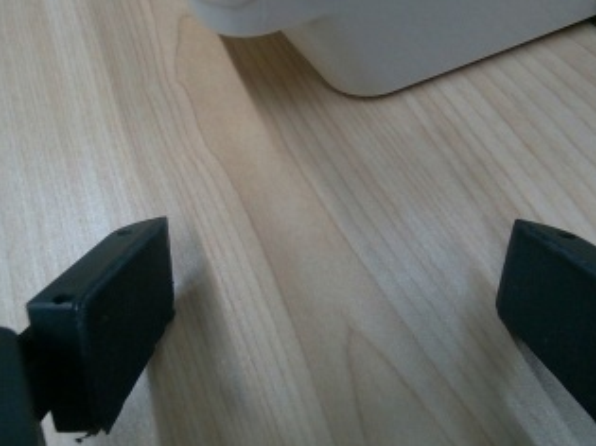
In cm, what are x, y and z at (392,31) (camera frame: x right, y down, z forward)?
(2.4, -5.0, 10.6)

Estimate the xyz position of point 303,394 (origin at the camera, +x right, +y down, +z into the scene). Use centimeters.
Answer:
(0.1, 3.8, 9.2)

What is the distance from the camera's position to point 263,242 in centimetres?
10.9

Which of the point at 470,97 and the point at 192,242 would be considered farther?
the point at 470,97

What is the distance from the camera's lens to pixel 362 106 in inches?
5.16

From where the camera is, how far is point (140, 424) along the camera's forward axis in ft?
0.29

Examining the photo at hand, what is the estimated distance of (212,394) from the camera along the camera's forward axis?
0.09 metres

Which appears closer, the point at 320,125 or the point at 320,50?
the point at 320,50

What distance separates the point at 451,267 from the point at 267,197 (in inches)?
2.06

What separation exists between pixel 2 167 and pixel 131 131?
39 mm

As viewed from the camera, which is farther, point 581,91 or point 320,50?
point 581,91

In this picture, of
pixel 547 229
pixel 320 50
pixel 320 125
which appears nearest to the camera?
pixel 547 229

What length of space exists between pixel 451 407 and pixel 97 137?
4.82 inches

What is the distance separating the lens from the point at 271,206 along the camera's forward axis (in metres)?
0.11

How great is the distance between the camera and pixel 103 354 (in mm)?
64

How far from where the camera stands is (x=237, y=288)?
10.3 cm

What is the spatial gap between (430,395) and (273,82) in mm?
104

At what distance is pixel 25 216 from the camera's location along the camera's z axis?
113 mm

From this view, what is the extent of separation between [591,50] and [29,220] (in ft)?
0.62

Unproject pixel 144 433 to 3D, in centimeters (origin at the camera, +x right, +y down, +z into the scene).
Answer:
(-3.3, 4.6, 8.8)

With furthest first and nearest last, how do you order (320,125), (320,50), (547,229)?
(320,125) > (320,50) > (547,229)

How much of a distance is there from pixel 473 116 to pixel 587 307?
0.08 m

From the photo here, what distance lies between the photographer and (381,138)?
0.12 m
